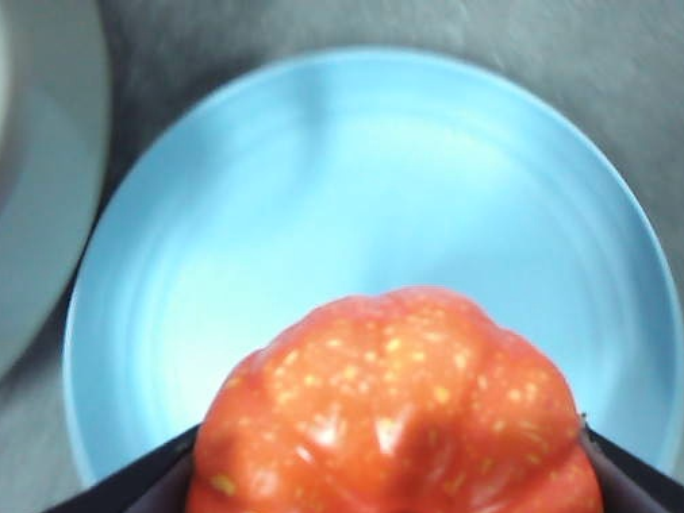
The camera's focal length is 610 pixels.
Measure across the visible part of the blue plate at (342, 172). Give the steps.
Actual size: about 19.2 cm
Opposite edges: (82, 268), (664, 256)
Apparent size = sqrt((664 - 82)^2 + (268 - 256)^2) = 582 px
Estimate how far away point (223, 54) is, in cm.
23.3
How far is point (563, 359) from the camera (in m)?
0.222
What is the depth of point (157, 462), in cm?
11.1
